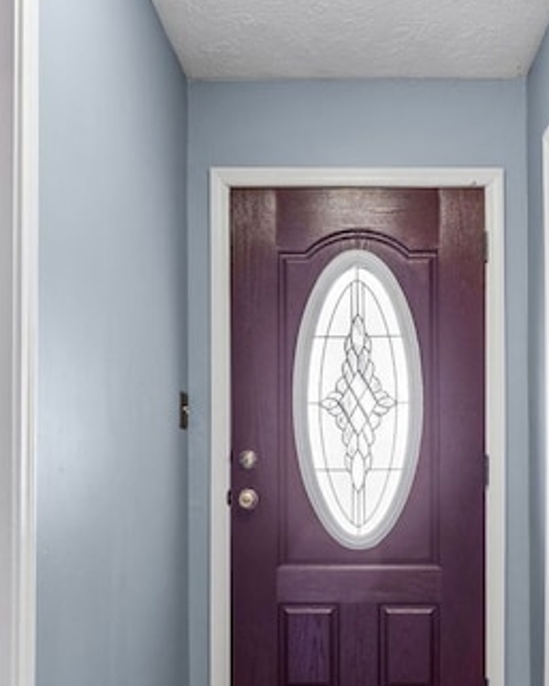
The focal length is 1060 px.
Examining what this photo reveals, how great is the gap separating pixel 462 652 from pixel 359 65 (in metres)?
2.14

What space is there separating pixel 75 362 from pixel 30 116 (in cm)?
56

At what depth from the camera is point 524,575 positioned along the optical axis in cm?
371

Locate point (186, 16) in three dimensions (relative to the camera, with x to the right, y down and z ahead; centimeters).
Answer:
(-27, -102, 339)

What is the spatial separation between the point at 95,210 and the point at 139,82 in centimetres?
71

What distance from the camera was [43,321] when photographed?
6.95 feet

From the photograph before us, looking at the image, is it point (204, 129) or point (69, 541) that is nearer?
point (69, 541)

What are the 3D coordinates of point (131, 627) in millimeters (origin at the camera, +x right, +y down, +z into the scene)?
(-383, 769, 2865)

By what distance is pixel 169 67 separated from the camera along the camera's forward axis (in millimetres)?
3603

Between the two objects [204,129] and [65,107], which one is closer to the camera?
[65,107]

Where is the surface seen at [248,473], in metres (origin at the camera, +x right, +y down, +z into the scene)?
(-0.09, 0.48, 3.87)

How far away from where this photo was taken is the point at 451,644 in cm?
375

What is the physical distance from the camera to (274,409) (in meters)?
3.87

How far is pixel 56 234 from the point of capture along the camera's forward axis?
2.22 m

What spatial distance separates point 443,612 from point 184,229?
1.67 meters

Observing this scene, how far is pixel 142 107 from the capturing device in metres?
3.12

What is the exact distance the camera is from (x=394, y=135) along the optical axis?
3886 mm

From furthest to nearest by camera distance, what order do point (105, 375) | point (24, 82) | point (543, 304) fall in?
point (543, 304) → point (105, 375) → point (24, 82)

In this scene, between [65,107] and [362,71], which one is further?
[362,71]

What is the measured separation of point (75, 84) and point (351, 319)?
1.70 metres

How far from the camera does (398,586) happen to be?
3.78m

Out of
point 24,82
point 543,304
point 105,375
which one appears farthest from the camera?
point 543,304

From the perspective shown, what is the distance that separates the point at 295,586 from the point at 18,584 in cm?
200
